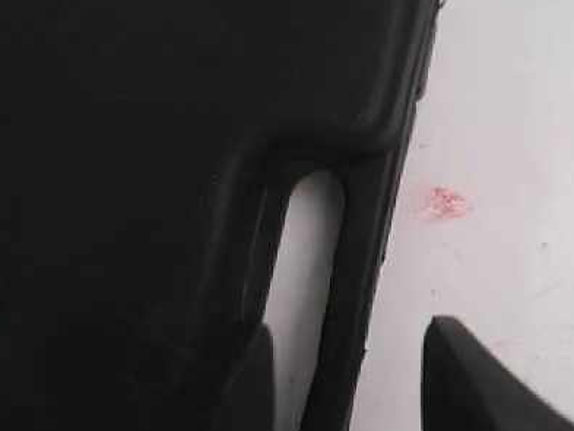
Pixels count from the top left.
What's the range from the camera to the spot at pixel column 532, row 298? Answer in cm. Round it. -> 24cm.
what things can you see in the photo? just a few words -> black plastic object, white surface, reddish smudge, dark gripper fingers
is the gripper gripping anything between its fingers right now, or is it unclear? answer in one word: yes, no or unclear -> unclear
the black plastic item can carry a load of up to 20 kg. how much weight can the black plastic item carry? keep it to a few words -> up to 20 kg
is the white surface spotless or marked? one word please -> marked
